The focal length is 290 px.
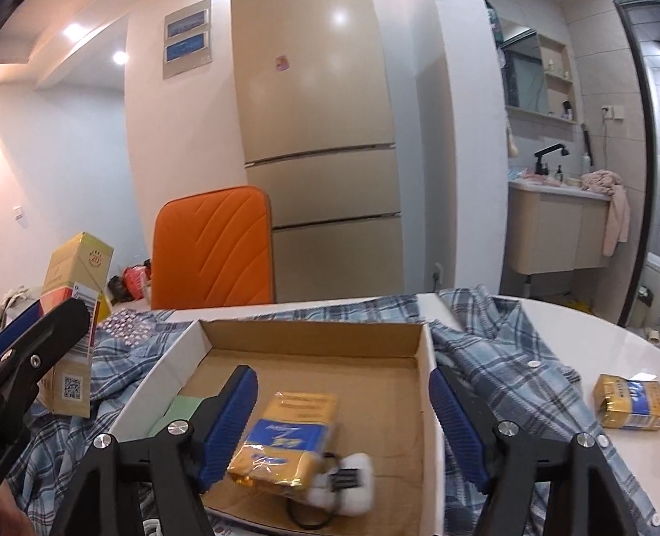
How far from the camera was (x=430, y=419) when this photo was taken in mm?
161

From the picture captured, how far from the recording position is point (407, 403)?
0.686 feet

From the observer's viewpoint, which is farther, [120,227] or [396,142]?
[120,227]

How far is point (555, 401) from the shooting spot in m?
0.157

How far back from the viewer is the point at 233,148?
53.77 inches

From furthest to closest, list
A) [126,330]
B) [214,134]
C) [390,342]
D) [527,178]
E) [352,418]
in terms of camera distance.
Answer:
[214,134]
[527,178]
[126,330]
[390,342]
[352,418]

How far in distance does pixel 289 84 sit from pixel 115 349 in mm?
908

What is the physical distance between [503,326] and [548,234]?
1.128m

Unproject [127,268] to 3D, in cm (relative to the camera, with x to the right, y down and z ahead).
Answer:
(-206.8, -3.8, 243.2)

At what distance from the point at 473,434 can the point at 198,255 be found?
0.539 meters

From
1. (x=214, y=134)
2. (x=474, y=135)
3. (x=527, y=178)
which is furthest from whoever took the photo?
(x=214, y=134)

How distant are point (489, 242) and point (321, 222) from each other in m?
0.698

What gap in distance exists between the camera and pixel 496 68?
2.656ft

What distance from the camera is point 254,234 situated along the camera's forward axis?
44.2 centimetres

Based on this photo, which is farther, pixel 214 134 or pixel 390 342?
pixel 214 134

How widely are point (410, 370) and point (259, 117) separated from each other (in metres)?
0.929

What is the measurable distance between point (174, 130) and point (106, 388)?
5.092ft

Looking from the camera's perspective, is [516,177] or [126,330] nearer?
[126,330]

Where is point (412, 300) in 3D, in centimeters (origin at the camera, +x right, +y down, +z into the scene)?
(11.0, 4.3, 37.4)

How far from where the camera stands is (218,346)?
0.980ft

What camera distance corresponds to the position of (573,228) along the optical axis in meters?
1.010

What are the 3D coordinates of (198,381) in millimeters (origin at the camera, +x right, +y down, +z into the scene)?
(-135, 112, 256)

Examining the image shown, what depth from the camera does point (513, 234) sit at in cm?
114.5
